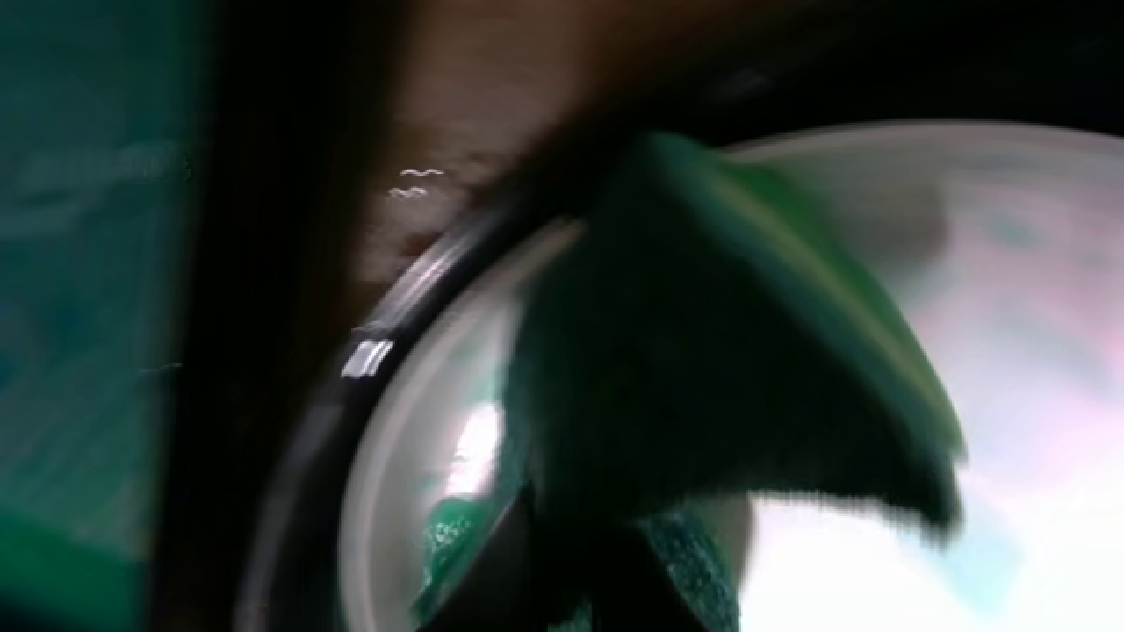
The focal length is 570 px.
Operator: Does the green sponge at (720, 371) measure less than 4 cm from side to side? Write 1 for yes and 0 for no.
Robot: 0
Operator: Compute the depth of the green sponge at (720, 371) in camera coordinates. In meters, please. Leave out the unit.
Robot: 0.11
